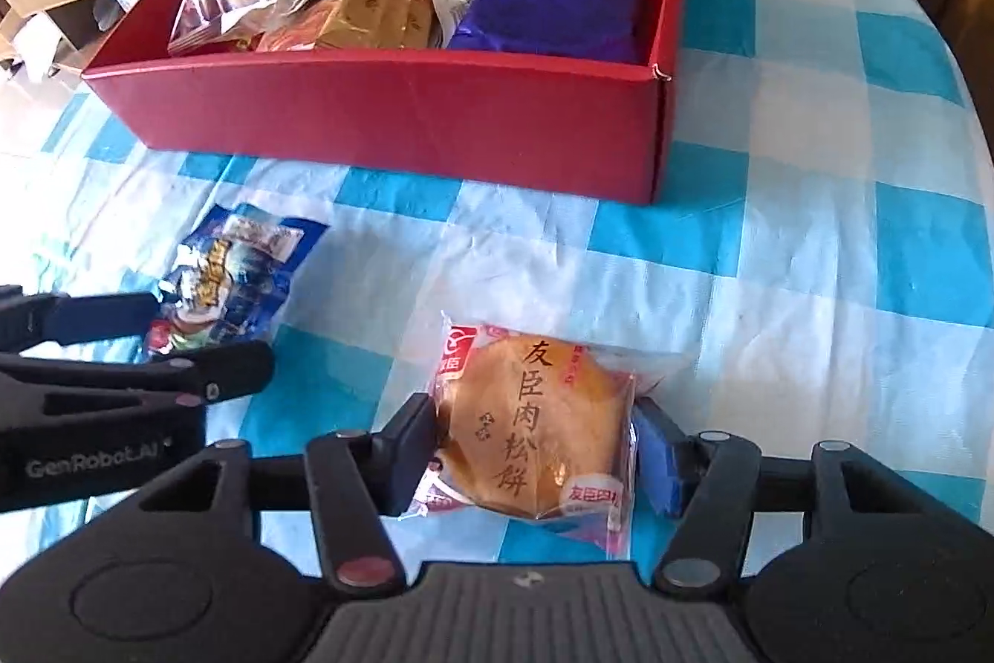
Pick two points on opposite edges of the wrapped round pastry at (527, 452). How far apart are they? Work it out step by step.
Actual span: about 4.7 cm
Edges: (518, 517), (545, 337)
Span in the image = sqrt((545 - 518)^2 + (517 - 337)^2) = 182 px
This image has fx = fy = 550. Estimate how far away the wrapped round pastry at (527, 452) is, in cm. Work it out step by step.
Depth = focal length * actual span / span in the image = 550 * 4.7 / 182 = 14.2 cm
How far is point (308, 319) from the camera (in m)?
0.20
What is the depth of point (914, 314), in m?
0.17
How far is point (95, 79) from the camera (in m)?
0.20
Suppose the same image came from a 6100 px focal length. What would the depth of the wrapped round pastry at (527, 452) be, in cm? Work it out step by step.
Depth = focal length * actual span / span in the image = 6100 * 4.7 / 182 = 157.5 cm
